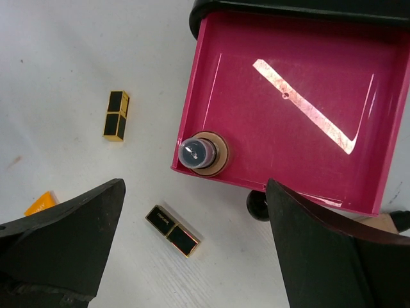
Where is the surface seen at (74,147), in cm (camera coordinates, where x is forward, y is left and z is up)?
(38.8, 20.4, 1.5)

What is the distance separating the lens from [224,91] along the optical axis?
24.0cm

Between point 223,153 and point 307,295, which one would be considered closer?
point 307,295

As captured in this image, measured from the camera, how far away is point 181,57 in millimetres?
403

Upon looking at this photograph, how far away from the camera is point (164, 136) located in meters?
0.372

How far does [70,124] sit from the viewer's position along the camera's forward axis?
15.73 inches

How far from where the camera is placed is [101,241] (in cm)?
12.0

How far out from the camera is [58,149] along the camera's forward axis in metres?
0.391

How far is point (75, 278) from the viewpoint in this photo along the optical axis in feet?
0.313

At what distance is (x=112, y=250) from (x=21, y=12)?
0.484 metres

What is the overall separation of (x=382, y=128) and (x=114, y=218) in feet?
0.694

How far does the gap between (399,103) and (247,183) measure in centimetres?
13.3

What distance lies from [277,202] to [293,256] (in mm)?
30

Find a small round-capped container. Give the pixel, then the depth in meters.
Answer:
(203, 152), 0.155 meters

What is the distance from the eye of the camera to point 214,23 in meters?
0.224

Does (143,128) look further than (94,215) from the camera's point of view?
Yes

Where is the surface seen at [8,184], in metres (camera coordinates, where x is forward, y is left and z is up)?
(0.387, 0.307, -0.042)

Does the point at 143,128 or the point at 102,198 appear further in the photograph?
the point at 143,128

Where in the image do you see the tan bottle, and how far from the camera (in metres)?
(384, 224), 0.275 metres
